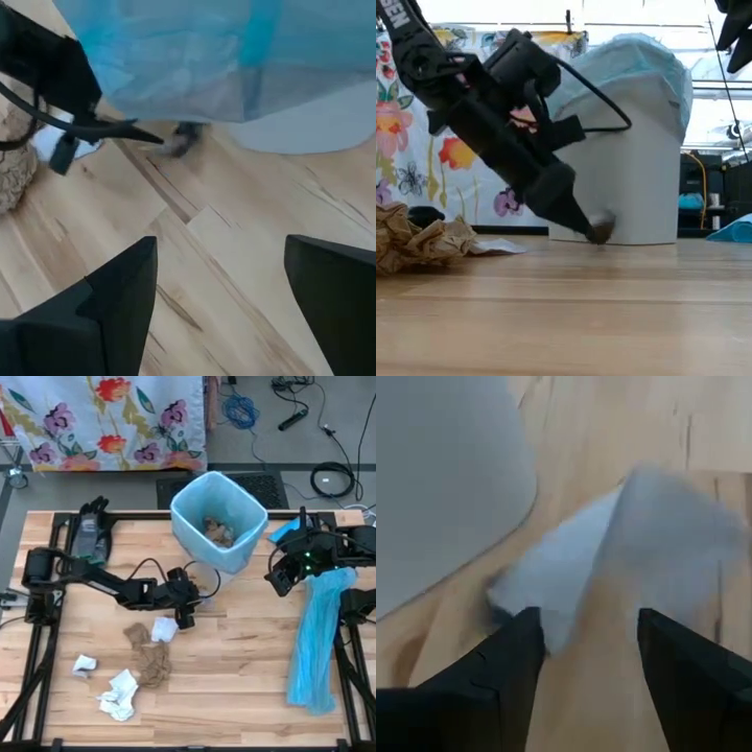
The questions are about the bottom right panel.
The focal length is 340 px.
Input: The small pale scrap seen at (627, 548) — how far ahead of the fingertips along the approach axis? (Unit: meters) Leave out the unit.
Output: 0.041
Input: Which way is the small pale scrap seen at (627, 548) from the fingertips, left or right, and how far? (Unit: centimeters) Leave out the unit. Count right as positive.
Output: 1.7
